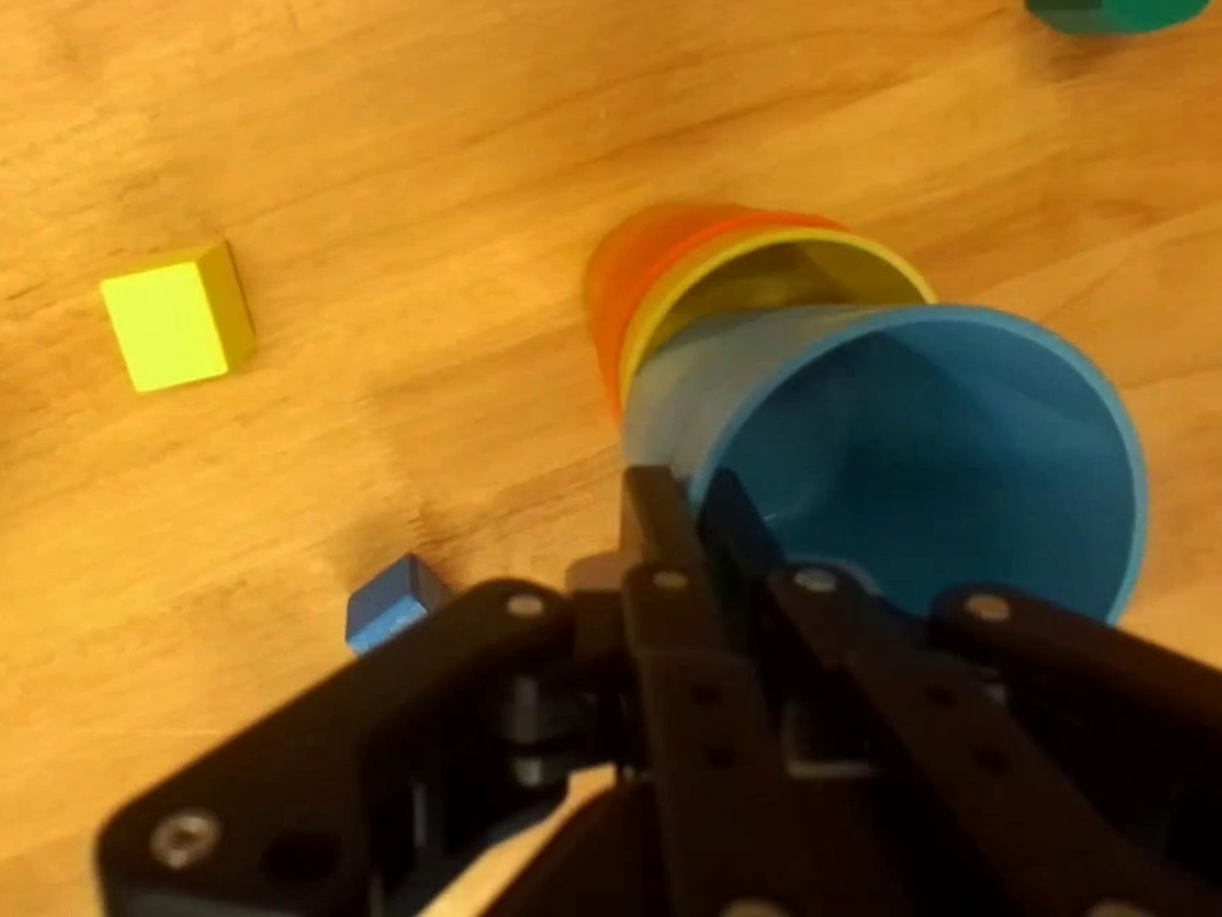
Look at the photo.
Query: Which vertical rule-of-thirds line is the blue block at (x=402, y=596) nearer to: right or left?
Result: Left
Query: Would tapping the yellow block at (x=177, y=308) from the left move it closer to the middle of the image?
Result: Yes
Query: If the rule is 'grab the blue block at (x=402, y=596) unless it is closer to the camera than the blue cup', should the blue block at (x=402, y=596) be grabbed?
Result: Yes
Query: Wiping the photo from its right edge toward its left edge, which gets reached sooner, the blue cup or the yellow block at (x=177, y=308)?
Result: The blue cup
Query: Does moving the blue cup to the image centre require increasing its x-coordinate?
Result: No
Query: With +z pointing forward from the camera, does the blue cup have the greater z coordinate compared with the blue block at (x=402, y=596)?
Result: No
